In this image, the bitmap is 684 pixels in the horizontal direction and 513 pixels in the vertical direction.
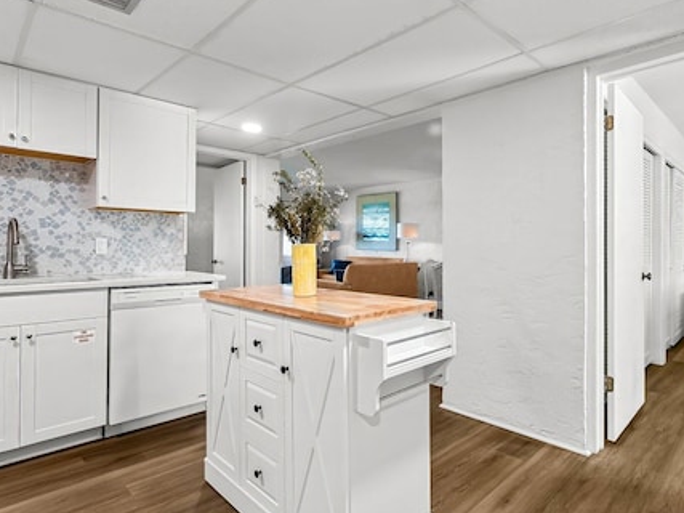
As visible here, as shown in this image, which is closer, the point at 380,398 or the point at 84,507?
the point at 380,398

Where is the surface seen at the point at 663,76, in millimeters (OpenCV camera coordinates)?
(2416, -1350, 3062)

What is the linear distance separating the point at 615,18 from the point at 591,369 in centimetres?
184

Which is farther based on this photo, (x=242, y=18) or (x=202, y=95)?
(x=202, y=95)

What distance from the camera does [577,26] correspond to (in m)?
2.00

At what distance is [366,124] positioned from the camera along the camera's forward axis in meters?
3.78

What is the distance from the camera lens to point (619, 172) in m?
2.53

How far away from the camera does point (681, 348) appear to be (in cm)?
467

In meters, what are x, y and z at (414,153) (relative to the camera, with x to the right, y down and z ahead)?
(1.05, -1.48, 6.16)

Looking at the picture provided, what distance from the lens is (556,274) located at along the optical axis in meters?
2.55

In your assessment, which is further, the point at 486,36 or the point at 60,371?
the point at 60,371

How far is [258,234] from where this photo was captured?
499 cm

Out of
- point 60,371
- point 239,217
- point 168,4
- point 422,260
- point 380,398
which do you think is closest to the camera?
point 380,398

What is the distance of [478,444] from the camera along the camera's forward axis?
2.62 metres

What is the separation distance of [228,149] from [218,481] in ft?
11.3

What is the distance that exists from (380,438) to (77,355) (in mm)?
2018

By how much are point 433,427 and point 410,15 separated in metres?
2.43

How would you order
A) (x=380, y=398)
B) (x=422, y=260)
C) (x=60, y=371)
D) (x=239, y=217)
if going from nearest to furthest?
(x=380, y=398)
(x=60, y=371)
(x=239, y=217)
(x=422, y=260)

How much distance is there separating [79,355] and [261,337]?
1.48 meters

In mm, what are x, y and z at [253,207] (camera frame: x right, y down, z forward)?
(-945, -548, 4948)

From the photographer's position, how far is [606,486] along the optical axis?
2.13 metres

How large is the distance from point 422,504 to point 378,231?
7592 millimetres

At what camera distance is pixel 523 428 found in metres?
2.73
